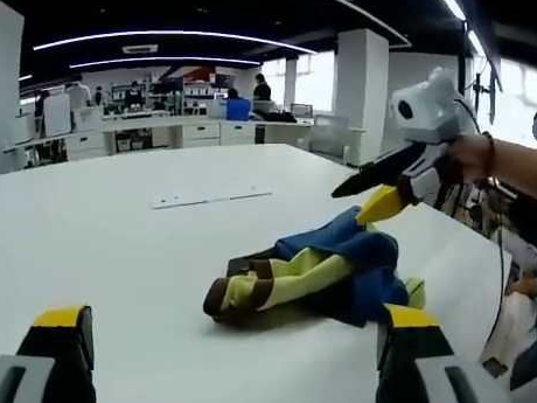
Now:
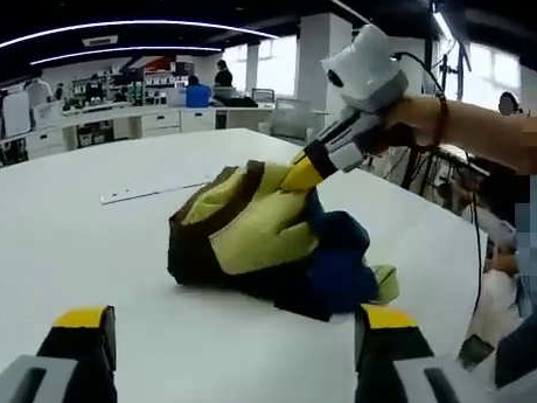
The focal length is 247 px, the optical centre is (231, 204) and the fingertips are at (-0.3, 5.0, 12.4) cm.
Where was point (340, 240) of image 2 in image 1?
[374, 253]
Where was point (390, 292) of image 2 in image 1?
[418, 304]
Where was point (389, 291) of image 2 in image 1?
[417, 303]
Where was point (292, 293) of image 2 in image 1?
[329, 302]
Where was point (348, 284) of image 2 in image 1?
[381, 296]
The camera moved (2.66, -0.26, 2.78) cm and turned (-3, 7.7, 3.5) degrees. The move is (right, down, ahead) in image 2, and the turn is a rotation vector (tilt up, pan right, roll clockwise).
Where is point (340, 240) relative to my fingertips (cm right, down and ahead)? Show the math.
Match in image 1: (374, 253)
Lens distortion: too large to triangulate
Depth by eye: about 25.9 cm
Right of the camera: about 12.3 cm
Down from the camera: about 4.0 cm
From the fingertips = (right, down, depth) - fingertips = (12.3, 4.0, 25.9) - (-0.3, 5.0, 12.4) = (12.6, -1.0, 13.5) cm
Would the fingertips close on that exact spot? no
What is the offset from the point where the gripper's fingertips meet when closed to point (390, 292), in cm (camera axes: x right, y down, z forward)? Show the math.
Match in image 1: (418, 304)
Lens distortion: too large to triangulate
Depth by eye: about 25.1 cm
Right of the camera: about 20.1 cm
Down from the camera: about 11.1 cm
From the fingertips = (right, down, depth) - fingertips = (20.1, 11.1, 25.1) - (-0.3, 5.0, 12.4) = (20.4, 6.1, 12.7) cm
Would the fingertips close on that exact spot? no
